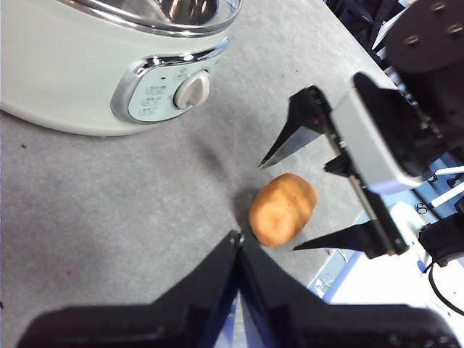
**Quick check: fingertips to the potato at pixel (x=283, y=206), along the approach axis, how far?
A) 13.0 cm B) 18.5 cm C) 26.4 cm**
B

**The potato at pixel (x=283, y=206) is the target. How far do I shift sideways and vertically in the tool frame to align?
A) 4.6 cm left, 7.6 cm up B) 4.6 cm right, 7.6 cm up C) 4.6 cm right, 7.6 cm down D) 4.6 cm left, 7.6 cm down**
C

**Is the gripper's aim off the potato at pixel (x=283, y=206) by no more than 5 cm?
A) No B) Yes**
A

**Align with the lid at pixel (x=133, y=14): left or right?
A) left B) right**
A

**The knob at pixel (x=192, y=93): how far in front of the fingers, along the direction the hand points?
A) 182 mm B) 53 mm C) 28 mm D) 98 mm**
A

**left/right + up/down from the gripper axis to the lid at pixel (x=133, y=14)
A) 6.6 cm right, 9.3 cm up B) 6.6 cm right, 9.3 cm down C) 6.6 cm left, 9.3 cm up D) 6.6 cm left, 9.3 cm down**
C

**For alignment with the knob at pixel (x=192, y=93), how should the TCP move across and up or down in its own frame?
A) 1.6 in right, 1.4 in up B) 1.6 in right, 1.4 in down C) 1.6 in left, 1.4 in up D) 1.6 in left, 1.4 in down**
C

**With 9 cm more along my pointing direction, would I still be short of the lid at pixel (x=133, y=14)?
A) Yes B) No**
A

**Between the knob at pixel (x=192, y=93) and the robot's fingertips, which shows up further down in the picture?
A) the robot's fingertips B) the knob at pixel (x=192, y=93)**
A

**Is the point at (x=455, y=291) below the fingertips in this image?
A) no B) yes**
B

